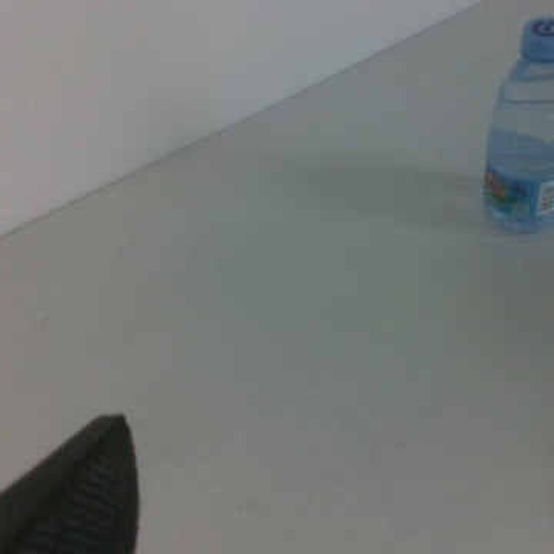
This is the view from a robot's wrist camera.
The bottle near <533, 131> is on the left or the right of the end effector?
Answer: right
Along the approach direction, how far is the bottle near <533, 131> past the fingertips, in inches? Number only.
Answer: 15.1
